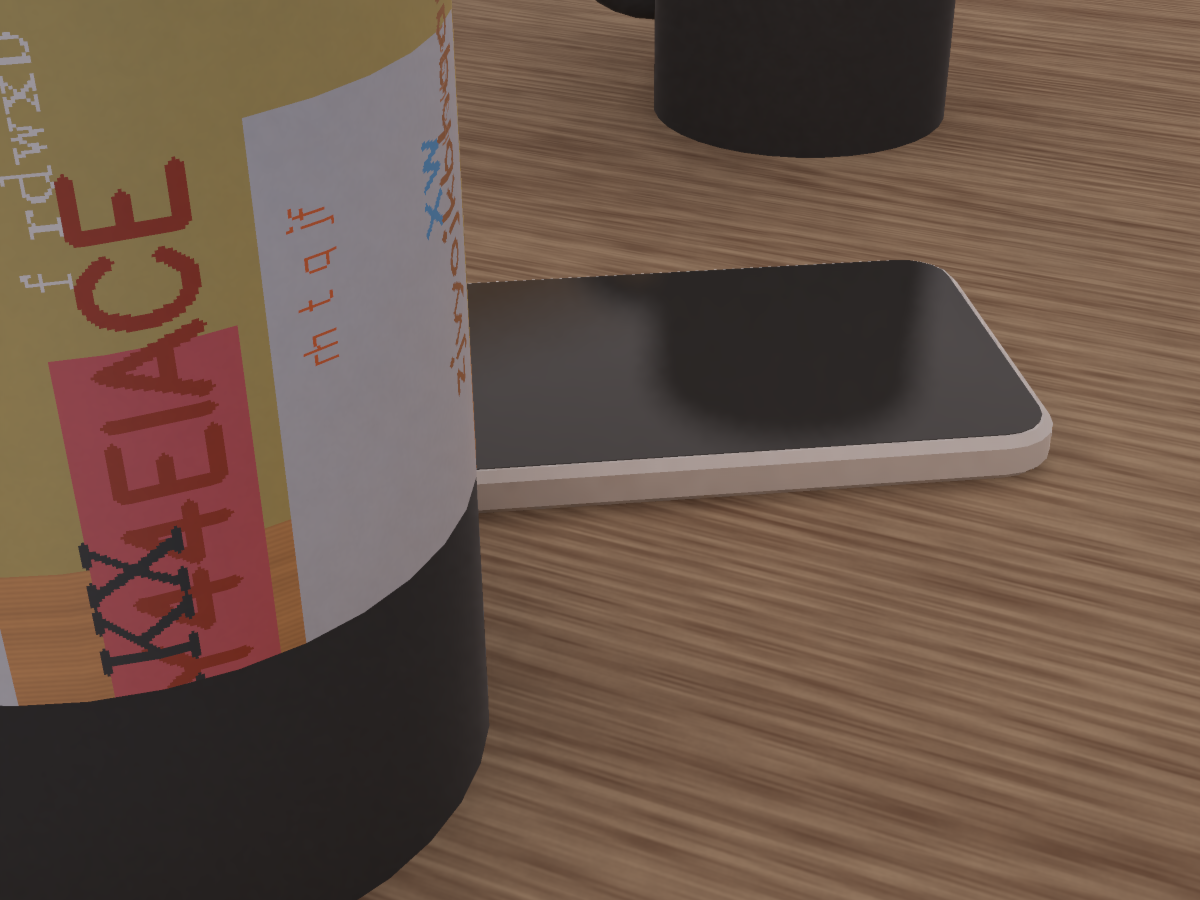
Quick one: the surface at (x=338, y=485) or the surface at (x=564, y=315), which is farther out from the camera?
surface at (x=564, y=315)
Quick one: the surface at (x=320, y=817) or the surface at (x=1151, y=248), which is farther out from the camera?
surface at (x=1151, y=248)
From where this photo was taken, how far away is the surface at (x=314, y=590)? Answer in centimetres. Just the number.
17.5
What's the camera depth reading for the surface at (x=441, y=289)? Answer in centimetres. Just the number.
18.0
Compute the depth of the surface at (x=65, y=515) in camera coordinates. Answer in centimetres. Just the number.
15.8
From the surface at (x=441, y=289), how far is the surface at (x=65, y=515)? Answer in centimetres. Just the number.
4.7
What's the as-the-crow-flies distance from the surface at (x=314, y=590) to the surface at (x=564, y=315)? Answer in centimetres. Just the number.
14.9
